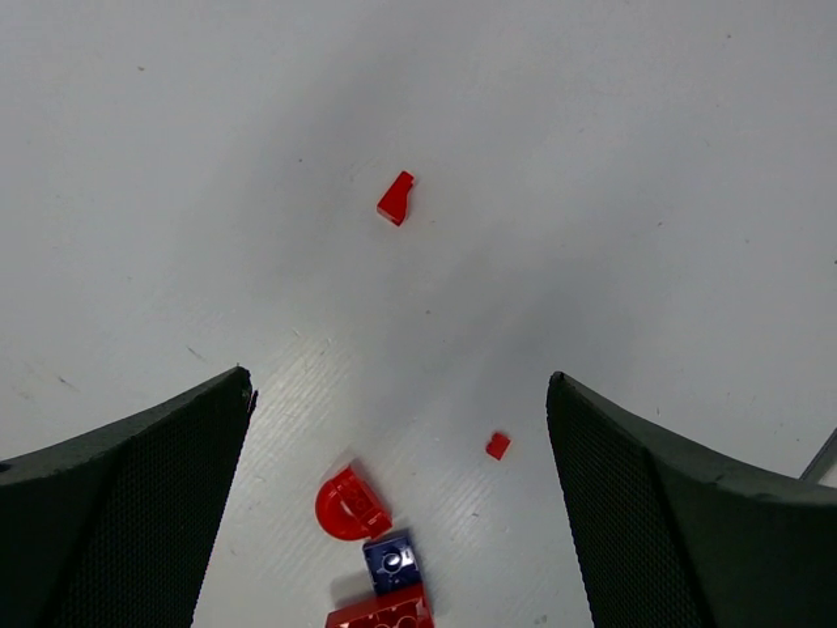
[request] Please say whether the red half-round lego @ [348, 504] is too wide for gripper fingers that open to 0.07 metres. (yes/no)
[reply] No
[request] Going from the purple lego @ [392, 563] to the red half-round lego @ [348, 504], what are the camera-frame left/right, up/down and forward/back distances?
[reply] Left: 0.029 metres, up: 0.039 metres, back: 0.002 metres
